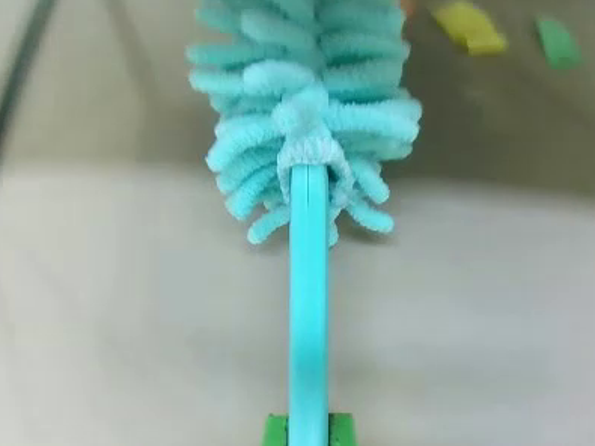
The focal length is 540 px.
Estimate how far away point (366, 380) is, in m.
0.216
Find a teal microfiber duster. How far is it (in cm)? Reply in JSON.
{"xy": [302, 86], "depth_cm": 13.6}
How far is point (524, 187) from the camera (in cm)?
22.0
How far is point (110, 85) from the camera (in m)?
0.263
